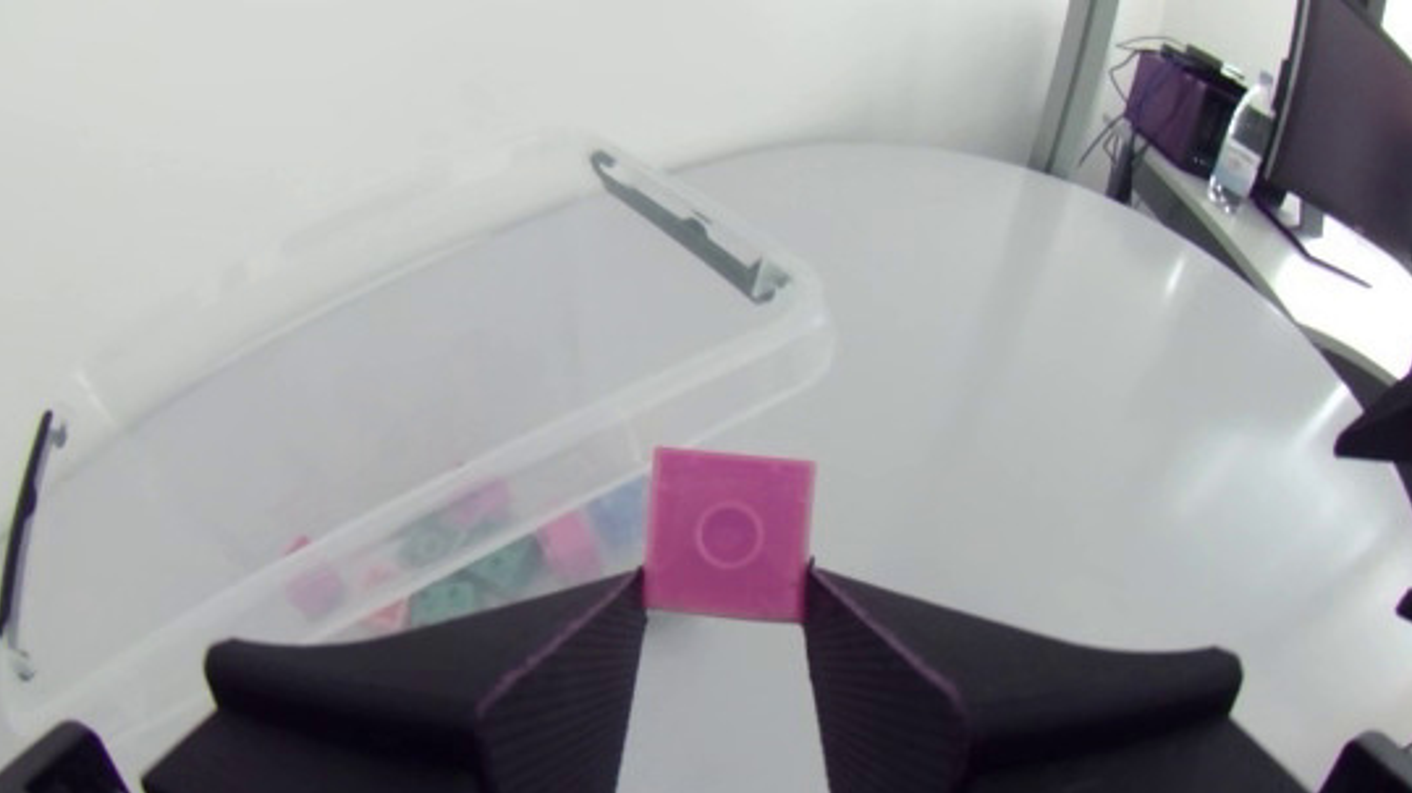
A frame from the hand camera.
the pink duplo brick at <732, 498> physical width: 2.8 cm
